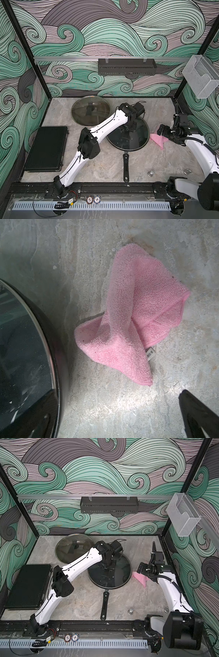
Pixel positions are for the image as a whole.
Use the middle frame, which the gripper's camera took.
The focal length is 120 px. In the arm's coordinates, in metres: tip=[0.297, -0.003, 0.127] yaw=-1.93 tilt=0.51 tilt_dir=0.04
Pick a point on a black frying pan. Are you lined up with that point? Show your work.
Black frying pan: at (56, 351)
Where the gripper would land: (129, 367)
Offset right in the picture ≈ -0.098 m
Offset up in the picture ≈ 0.020 m
Picture right, in the arm's axes = (cos(yaw), sin(yaw)) = (cos(-1.93), sin(-1.93)) = (-0.352, -0.936)
Picture up, in the arm's axes = (-sin(yaw), cos(yaw)) = (0.936, -0.352)
Move = offset right × picture right + offset up × picture up = -0.098 × (-0.352, -0.936) + 0.020 × (0.936, -0.352) = (0.053, 0.085) m
Target = tip + move = (0.297, -0.003) + (0.053, 0.085) = (0.350, 0.082) m
Length of the move = √(0.053² + 0.085²) = 0.100 m
Lined up (within 0.02 m)? 0.100 ≥ 0.02, so no
